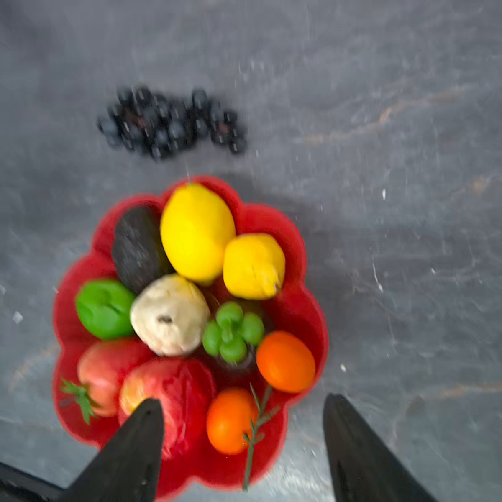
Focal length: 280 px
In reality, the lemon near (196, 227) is 0.062 meters wide.
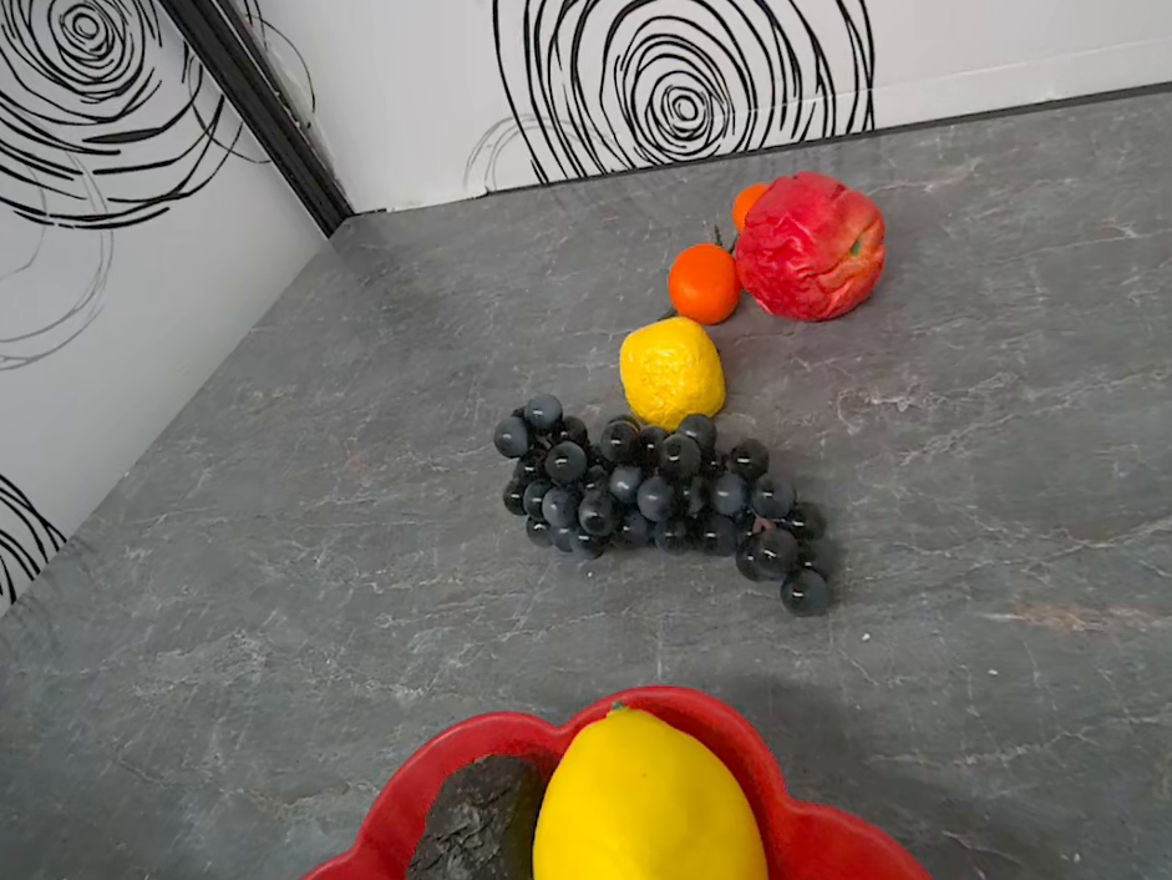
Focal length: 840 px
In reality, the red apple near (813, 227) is 0.075 meters wide.
